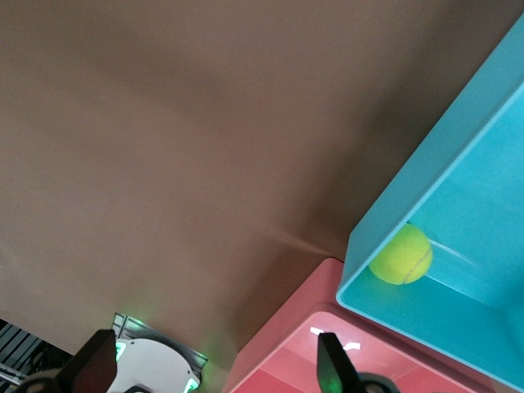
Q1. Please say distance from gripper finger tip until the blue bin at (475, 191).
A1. roughly 35 cm

